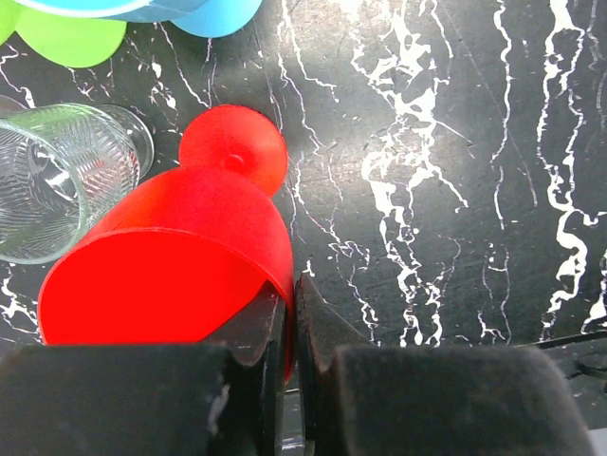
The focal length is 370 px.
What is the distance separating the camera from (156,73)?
245 millimetres

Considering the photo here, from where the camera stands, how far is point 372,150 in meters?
0.27

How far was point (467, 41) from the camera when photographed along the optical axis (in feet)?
0.79

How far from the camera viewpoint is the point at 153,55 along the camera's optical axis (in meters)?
0.24

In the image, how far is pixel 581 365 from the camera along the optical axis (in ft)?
1.18

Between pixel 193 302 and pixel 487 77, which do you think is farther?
pixel 487 77

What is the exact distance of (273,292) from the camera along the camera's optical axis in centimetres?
11.2

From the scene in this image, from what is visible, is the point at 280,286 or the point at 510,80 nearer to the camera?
the point at 280,286

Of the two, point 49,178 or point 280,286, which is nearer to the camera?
point 280,286

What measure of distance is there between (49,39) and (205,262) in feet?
0.64

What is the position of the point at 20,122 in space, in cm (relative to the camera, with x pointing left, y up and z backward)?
(11.6, 4.5, -15.4)

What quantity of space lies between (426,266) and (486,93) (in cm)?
13.8

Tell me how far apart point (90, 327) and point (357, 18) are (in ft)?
0.74

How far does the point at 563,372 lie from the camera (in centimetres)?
36.3

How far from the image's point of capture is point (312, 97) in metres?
0.25

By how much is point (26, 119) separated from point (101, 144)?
0.108 ft

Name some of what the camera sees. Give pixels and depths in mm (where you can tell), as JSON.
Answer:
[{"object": "red bowl", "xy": [172, 257], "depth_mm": 151}, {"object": "clear ribbed glass", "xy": [57, 190]}]

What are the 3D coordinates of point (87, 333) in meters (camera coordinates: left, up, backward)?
(0.071, -0.035, -0.125)
